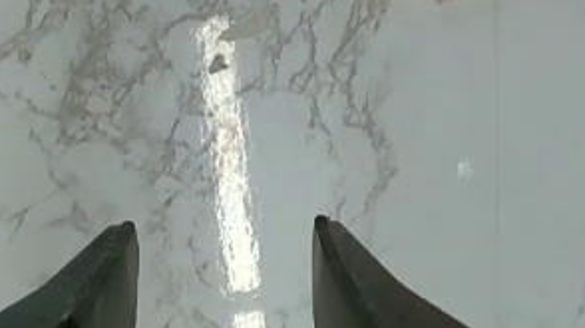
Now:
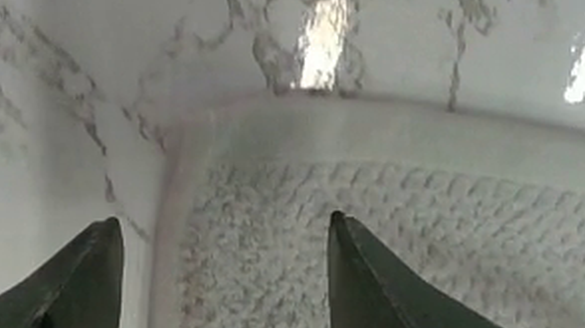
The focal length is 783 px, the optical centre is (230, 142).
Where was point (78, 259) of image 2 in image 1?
on the gripper
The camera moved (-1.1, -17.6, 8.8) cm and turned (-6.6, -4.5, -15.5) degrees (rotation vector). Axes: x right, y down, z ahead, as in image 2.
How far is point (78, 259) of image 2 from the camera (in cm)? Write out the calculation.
In image 1: it moves with the camera, so can't triangulate
Depth by eye ≈ 12.0 cm
